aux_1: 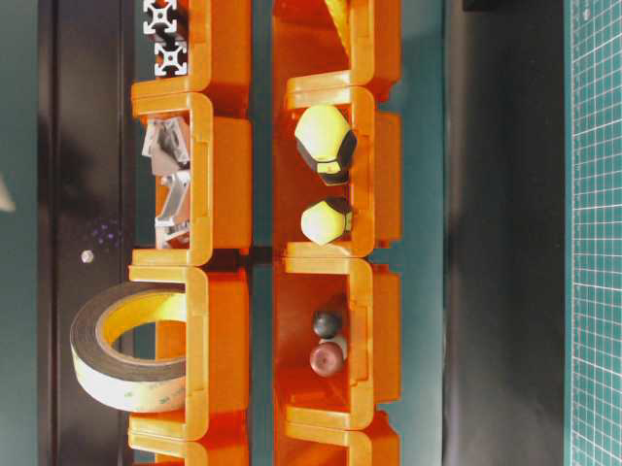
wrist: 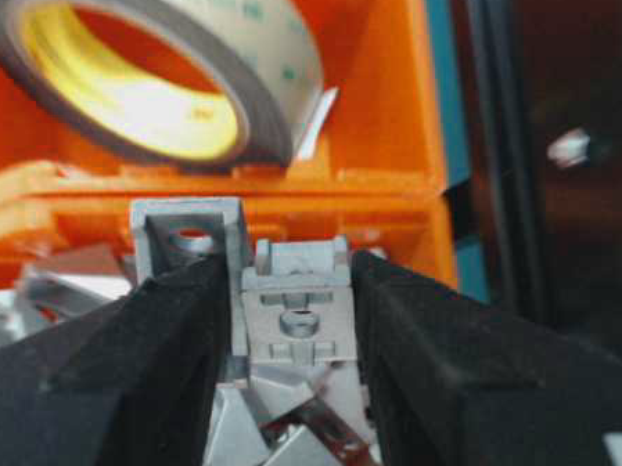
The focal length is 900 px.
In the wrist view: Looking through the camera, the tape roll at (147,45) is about 0.335 meters away.
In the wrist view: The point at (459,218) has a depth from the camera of 0.322 meters.
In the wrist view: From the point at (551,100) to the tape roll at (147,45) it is 0.148 meters.
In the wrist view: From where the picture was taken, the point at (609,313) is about 0.267 meters away.
